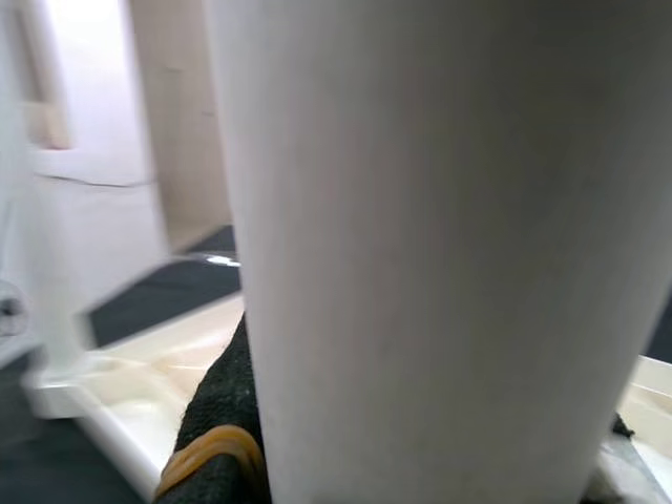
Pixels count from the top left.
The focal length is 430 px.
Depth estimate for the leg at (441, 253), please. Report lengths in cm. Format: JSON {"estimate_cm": 4.7}
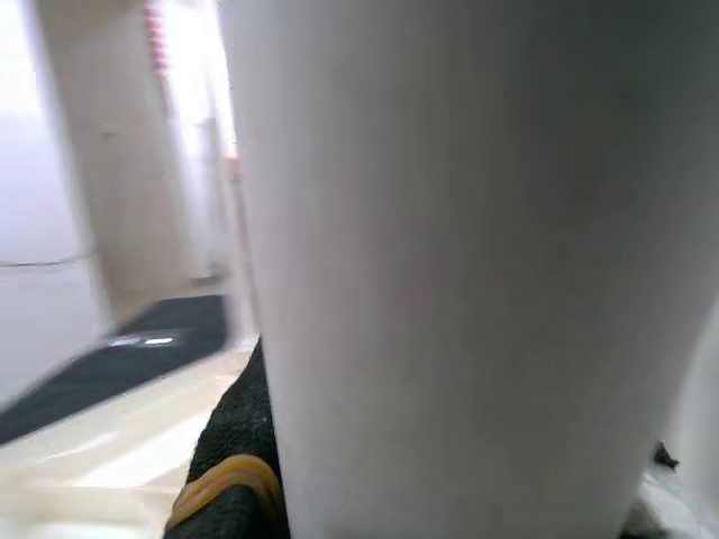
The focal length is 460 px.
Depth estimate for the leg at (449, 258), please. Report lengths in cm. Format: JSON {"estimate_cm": 4.7}
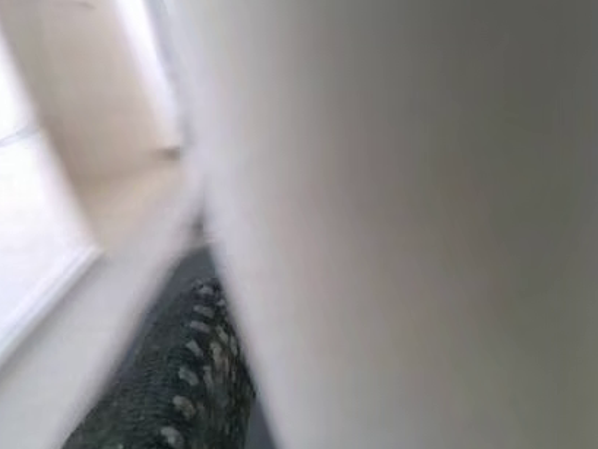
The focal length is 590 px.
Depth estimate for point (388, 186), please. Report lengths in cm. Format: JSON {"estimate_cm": 4.1}
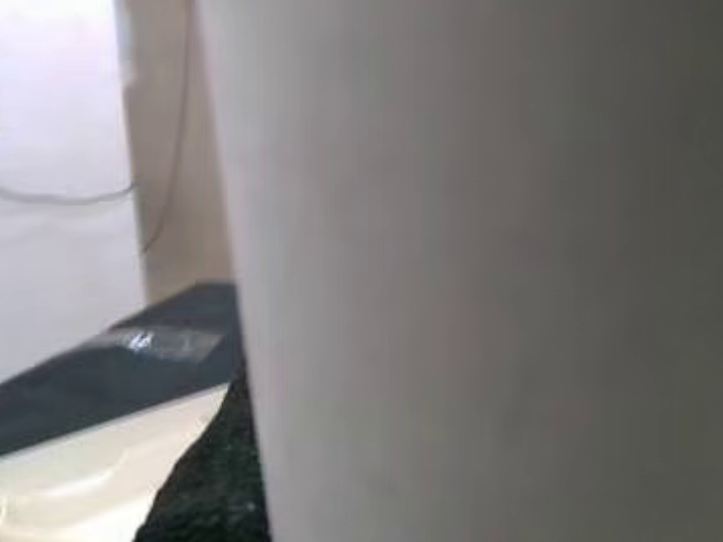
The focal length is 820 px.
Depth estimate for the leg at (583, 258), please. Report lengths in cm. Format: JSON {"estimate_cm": 4.7}
